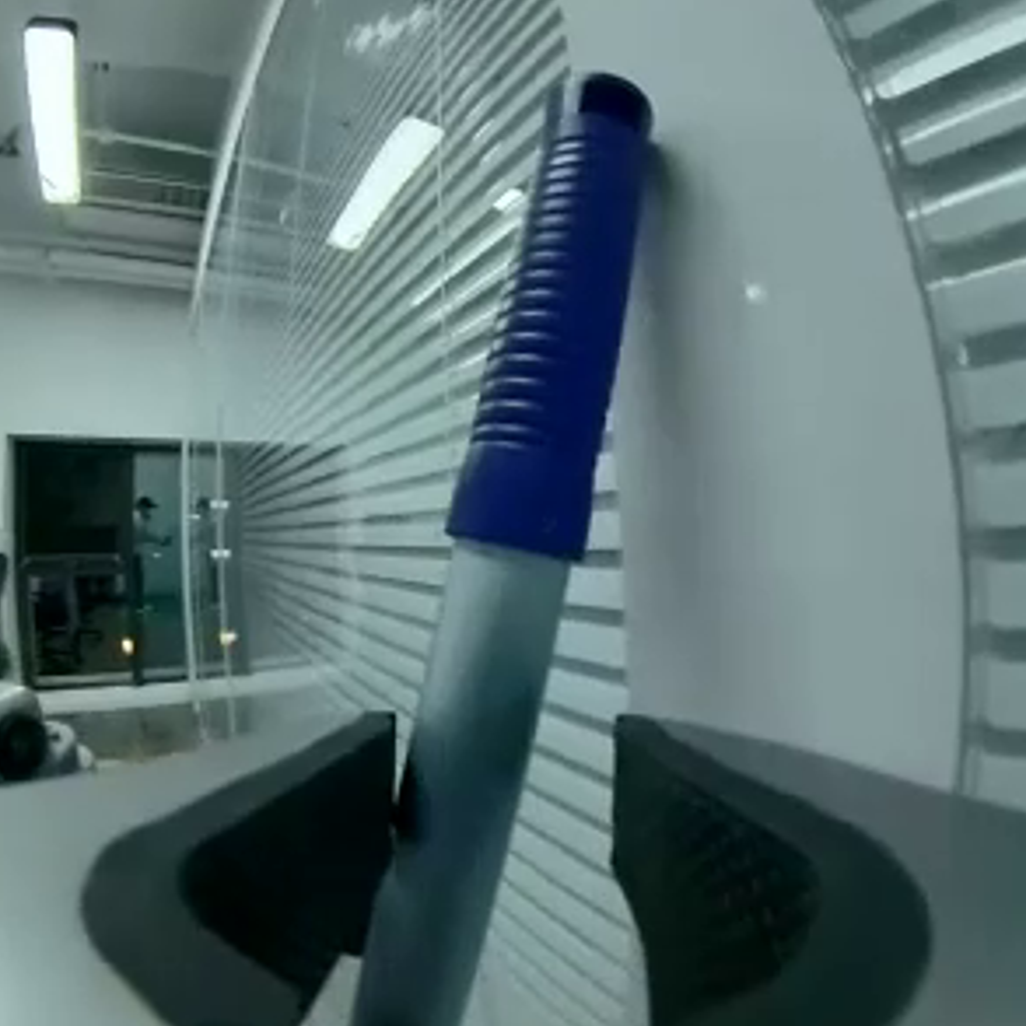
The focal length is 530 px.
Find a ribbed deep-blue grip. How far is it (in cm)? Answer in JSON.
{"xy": [537, 432], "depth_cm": 10.3}
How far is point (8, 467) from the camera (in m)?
3.028
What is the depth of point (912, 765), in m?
0.080
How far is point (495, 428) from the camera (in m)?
0.105
